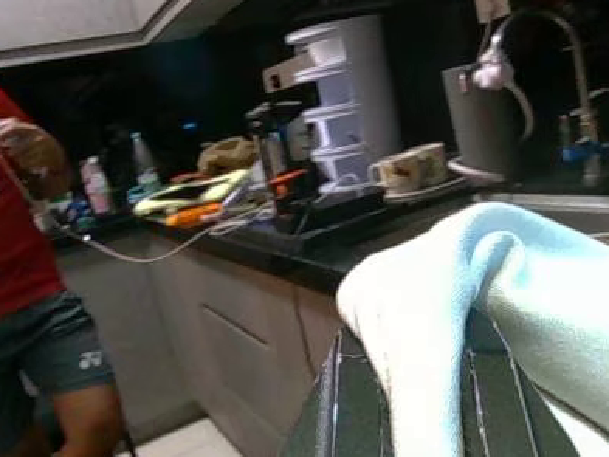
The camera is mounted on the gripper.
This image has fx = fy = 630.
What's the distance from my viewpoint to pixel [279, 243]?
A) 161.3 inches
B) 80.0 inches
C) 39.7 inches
C
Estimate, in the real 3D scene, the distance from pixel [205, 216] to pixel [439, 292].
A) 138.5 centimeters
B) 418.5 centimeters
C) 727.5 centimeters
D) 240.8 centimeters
A
